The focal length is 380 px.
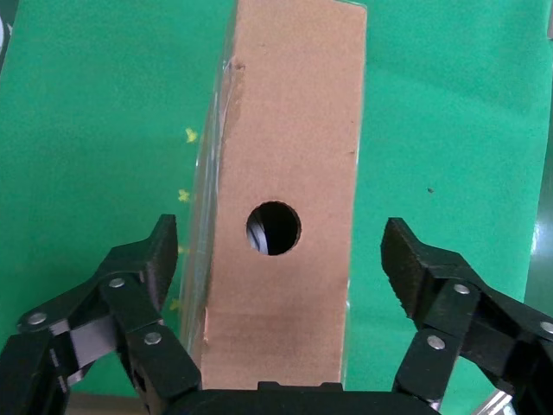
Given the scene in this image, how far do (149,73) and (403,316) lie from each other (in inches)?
14.30

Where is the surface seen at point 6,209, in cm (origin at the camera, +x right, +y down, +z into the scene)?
(-25.1, 0.2, 33.6)

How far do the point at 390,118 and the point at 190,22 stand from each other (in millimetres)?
232

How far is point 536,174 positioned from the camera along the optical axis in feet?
1.48

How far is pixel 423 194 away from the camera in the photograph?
16.56 inches

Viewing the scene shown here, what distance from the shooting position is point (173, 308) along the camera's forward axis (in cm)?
35.5

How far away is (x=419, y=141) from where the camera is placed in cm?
42.3

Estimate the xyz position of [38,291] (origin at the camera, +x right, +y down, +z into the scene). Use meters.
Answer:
(-0.220, 0.078, 0.335)

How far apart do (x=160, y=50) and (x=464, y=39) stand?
1.120ft

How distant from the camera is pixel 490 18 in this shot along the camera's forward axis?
0.45m

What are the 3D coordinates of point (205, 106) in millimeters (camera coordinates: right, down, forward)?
(-72, -101, 376)

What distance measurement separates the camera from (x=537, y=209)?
0.45 metres

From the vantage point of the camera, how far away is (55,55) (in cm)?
35.2

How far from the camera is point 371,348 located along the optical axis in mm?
400

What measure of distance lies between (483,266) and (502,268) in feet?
0.08

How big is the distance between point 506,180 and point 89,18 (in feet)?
1.58

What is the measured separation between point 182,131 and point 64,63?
130 millimetres

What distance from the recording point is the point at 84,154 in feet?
1.15
